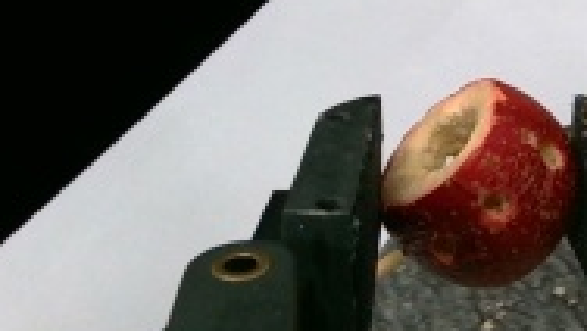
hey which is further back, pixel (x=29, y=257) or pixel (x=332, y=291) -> pixel (x=29, y=257)
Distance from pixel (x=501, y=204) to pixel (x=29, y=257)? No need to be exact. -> 45 cm
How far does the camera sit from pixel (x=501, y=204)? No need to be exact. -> 9 cm
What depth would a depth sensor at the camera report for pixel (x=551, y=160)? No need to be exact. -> 9 cm
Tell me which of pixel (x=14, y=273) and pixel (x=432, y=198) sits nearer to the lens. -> pixel (x=432, y=198)
